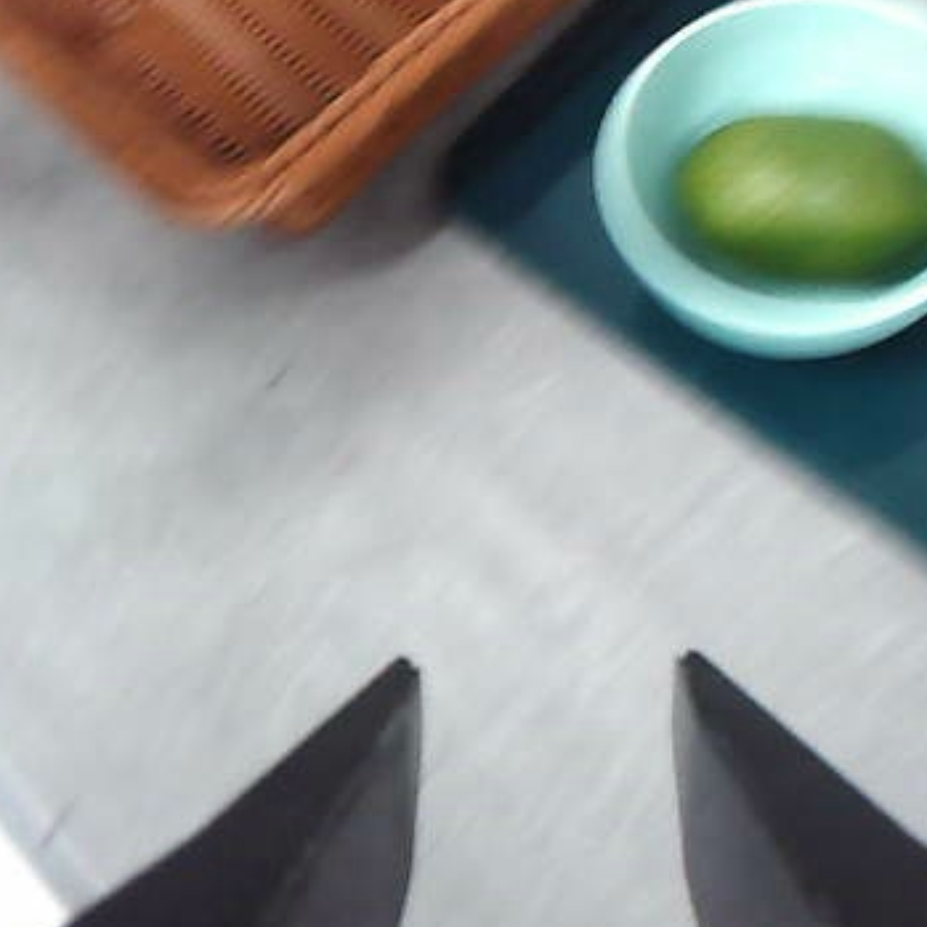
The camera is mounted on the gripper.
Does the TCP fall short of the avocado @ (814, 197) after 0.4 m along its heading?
no
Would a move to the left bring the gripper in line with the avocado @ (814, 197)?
no
